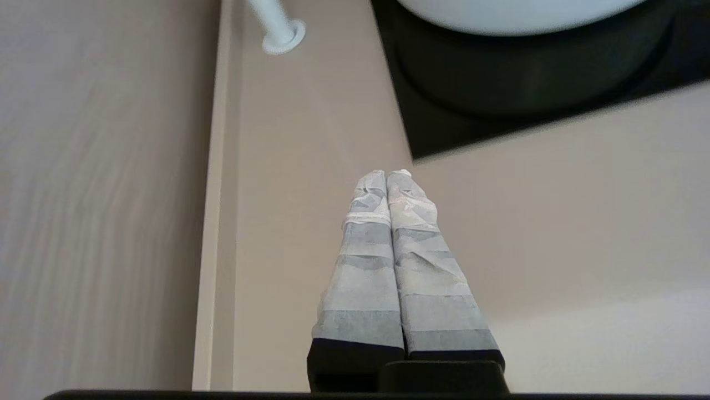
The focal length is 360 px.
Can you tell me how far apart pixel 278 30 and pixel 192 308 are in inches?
12.34

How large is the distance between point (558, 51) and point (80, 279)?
0.43 m

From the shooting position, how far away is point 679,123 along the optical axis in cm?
27.9

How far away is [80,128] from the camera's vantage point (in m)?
0.27

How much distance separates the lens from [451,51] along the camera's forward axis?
0.36 metres

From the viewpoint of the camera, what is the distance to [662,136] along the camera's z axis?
278 mm

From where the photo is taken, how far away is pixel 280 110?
38.7 centimetres

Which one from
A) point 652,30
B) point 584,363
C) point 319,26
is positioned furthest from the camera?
point 319,26

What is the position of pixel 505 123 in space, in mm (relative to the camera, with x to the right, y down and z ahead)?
(130, -70, 315)

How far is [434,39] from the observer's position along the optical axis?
37.5 cm

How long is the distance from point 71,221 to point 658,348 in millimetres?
394

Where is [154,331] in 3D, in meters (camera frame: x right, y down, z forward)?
(-0.162, 0.103, 0.291)

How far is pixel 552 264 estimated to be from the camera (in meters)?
0.26

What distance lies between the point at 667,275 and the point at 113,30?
0.48m

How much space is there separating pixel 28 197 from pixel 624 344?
0.39m

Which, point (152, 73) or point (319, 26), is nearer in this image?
point (152, 73)

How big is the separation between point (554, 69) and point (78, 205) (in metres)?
0.40

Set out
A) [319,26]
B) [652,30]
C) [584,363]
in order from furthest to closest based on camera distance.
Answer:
1. [319,26]
2. [652,30]
3. [584,363]

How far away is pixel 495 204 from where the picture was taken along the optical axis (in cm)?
28.9

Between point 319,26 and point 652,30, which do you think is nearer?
point 652,30

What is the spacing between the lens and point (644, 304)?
0.777 ft

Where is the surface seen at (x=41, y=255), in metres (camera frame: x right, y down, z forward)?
(-0.197, 0.033, 0.227)

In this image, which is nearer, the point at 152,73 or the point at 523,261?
the point at 523,261
